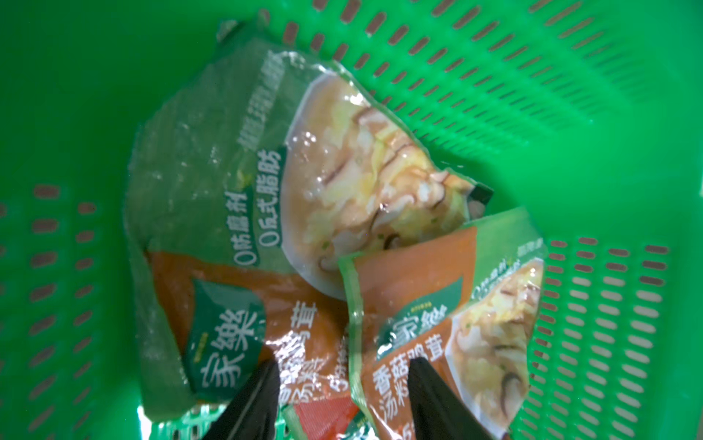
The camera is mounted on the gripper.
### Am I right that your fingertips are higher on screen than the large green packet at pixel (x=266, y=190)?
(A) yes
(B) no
(B) no

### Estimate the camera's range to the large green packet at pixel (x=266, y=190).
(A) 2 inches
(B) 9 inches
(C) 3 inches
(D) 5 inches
(C) 3 inches

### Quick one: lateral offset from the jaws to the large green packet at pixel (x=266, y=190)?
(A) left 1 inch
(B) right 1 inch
(A) left 1 inch

